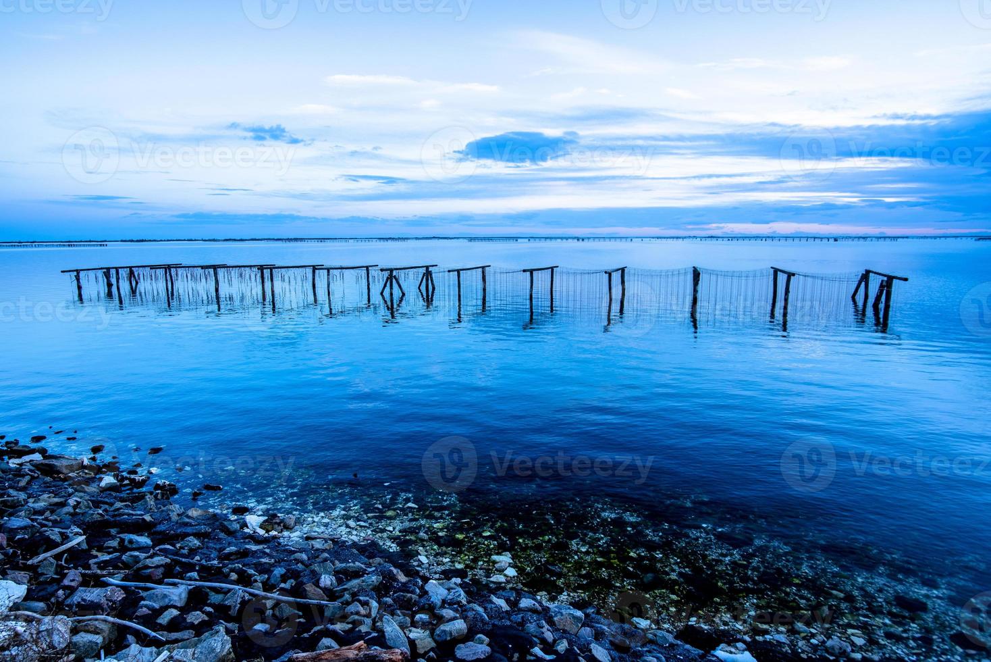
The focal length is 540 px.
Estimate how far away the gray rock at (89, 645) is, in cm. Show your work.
Edges: (69, 643), (105, 643)
Real size ≈ 39.6 cm
Apparent size = 105 − 69 = 36 px
Depth = focal length × real size ÷ apparent size = 540 × 39.6 ÷ 36 = 594.0 cm
